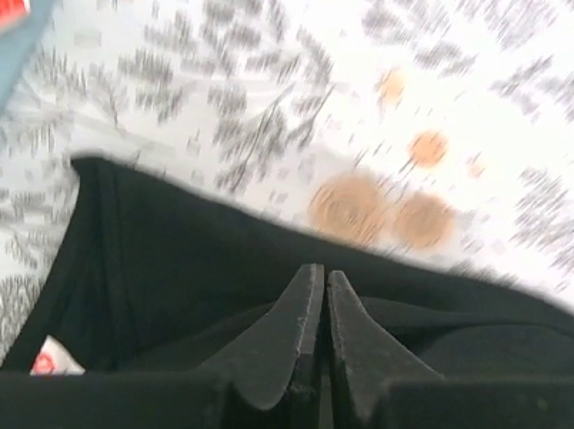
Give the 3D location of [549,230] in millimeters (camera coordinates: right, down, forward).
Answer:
(147, 9, 304)

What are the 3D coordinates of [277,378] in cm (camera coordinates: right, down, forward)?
(-0.1, 2.3, 7.8)

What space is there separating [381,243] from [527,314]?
0.089 metres

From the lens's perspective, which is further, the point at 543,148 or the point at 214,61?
the point at 543,148

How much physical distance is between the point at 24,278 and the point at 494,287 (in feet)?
0.782

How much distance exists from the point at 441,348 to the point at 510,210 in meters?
0.088

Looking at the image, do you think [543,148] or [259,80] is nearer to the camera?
[259,80]

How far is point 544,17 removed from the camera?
0.296m

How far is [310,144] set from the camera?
284 mm

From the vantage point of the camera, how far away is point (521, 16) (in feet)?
0.966

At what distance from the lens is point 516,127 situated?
29.8cm

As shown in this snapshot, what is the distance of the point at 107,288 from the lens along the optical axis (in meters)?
0.274

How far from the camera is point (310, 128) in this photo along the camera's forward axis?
0.284 metres

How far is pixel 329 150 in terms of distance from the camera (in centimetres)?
28.6

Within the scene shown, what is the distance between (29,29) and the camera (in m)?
0.260

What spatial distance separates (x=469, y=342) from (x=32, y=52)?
0.250 meters

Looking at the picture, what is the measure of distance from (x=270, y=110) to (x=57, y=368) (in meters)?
0.161

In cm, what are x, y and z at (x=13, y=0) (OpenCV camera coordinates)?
(-10.8, -8.5, 22.7)

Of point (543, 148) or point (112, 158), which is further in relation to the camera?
point (543, 148)

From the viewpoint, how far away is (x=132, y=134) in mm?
273

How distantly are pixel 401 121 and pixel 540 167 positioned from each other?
0.084 metres
